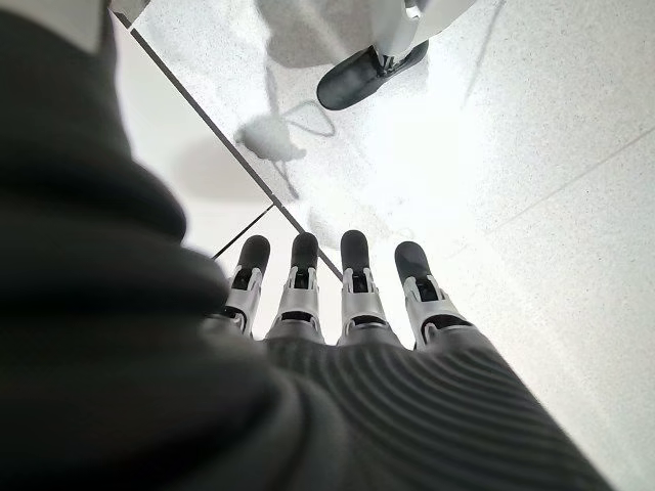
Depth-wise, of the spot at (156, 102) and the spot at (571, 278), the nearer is the spot at (156, 102).
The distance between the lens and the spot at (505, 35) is 43.3 centimeters.
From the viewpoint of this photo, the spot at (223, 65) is 50.0 centimeters away.
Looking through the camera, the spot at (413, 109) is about 48.2 centimeters away.
